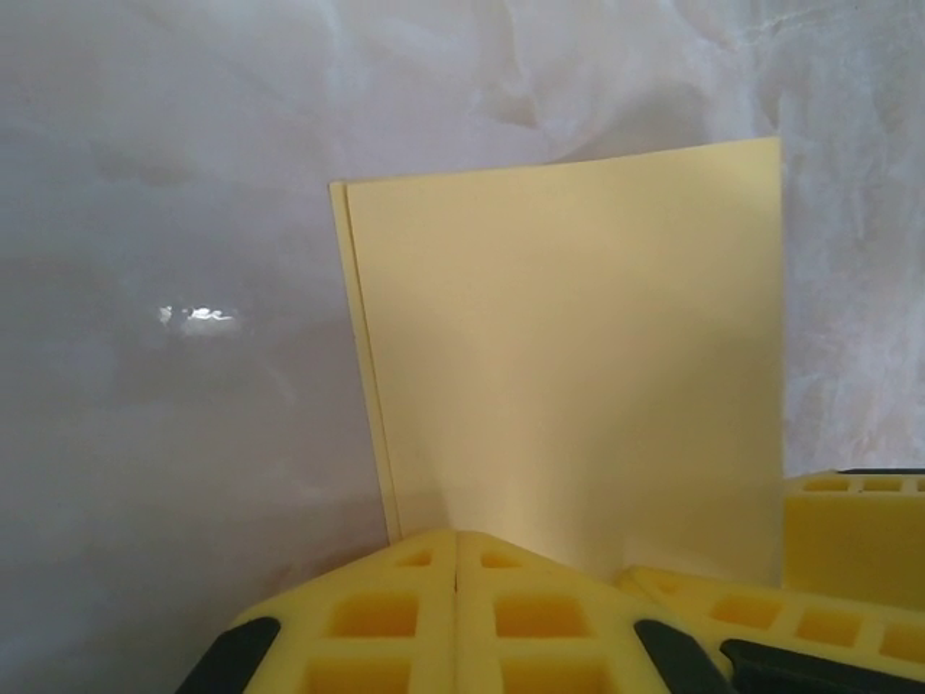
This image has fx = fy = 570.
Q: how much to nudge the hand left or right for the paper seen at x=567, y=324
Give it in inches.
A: right: 0.8 inches
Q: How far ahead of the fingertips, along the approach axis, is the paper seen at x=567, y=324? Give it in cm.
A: 2.5 centimeters
